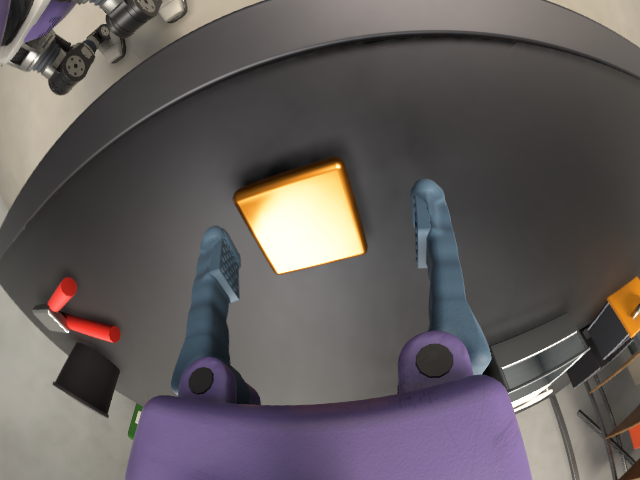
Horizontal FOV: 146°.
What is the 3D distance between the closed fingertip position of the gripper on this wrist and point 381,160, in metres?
0.05

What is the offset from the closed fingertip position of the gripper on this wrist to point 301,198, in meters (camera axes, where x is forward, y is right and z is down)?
(0.005, -0.010, -0.014)

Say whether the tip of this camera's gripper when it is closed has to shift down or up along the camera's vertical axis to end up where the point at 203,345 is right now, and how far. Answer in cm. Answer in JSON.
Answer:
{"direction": "down", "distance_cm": 4.5}

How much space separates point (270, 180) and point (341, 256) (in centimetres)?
6.8

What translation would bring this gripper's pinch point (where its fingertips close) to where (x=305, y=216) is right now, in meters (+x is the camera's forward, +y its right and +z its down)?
(0.012, -0.008, -0.005)

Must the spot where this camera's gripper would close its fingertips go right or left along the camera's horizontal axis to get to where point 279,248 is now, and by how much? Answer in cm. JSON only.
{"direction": "left", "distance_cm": 2.6}

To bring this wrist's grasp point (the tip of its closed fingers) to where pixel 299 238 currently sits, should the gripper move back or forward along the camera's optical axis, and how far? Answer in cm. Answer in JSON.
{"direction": "forward", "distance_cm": 2.2}

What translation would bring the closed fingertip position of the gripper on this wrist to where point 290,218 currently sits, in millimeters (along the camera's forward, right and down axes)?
(13, -17, -4)

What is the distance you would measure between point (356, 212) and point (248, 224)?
6.7cm

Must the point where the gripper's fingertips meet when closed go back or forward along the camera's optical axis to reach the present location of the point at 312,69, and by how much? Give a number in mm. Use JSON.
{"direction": "back", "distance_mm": 26}

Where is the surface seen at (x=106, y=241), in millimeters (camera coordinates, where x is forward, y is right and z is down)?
(175, -201, 1)

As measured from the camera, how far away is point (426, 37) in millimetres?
94

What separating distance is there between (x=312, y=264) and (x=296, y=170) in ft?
0.22

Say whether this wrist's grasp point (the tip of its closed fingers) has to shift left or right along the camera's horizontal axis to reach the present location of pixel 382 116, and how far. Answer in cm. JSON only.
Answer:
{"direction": "right", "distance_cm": 3.5}

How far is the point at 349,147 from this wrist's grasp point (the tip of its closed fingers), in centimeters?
4.7

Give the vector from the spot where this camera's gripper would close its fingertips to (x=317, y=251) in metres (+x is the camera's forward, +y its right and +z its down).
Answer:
(0.028, -0.001, 0.017)

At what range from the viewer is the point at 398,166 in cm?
14.2

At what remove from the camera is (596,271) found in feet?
0.70

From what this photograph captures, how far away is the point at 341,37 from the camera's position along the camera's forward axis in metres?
0.09

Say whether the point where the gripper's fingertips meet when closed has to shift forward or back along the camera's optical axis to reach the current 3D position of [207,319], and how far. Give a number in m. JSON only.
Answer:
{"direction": "back", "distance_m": 0.051}
